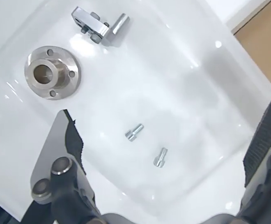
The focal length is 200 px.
Q1. So how much further back is the spot at x=185, y=4 than the spot at x=93, y=213, then?
A1. ~120 mm

Q2. How far off is the spot at x=268, y=35 from whoever took this picture?
A2. ~200 mm

Q3. From where this photo was taken, how far away is the flanged hub near x=51, y=73?
A3. ~218 mm

Q4. Say the depth of the bracket near x=96, y=28.
A4. ~193 mm

Q5. Under 400 mm from the camera, the spot at x=68, y=103? (yes/no)
A5. yes

